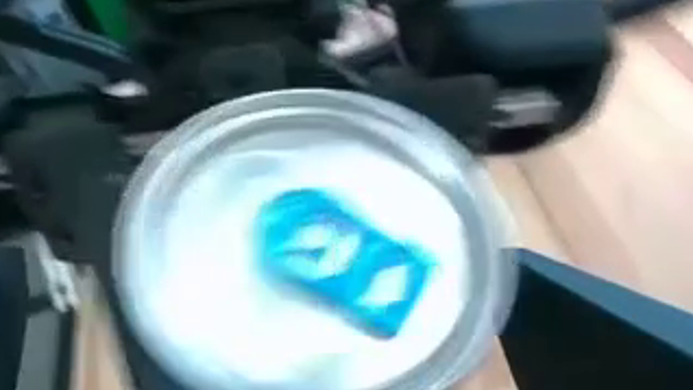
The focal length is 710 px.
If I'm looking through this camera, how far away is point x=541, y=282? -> 10.0 centimeters.
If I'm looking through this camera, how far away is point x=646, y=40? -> 63.4 centimeters.
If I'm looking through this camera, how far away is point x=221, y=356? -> 9.2 centimeters.
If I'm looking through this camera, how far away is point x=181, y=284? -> 9.6 centimeters.
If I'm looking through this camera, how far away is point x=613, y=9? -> 65.2 centimeters.
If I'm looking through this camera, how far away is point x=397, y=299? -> 9.8 centimeters.
